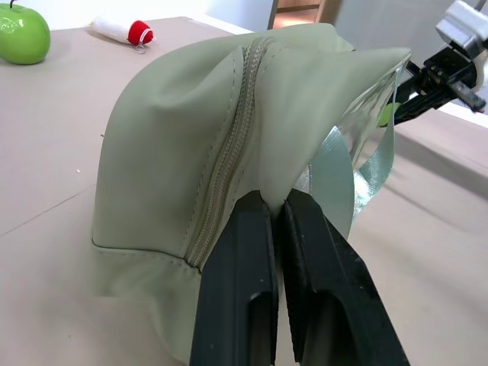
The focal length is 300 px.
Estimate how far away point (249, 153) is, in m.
0.104
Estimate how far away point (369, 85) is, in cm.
10.7
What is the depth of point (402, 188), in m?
0.349
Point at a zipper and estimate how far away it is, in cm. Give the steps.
Position in the image: (234, 144)
Edge pixels: (198, 267), (261, 37)
Size in the image = sqrt((261 - 198)^2 + (267 - 37)^2) = 238 px
True size ≈ 9.2 cm
Depth = focal length * true size / size in the image = 300 * 9.2 / 238 = 11.6 cm
